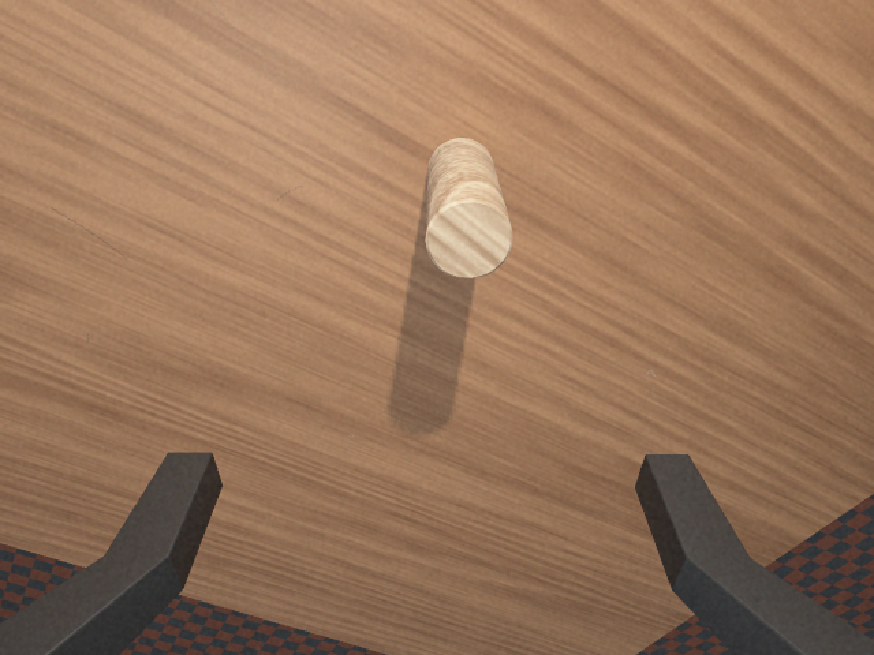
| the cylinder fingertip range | 8 cm |
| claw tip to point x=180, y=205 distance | 18 cm |
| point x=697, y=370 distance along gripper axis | 14 cm |
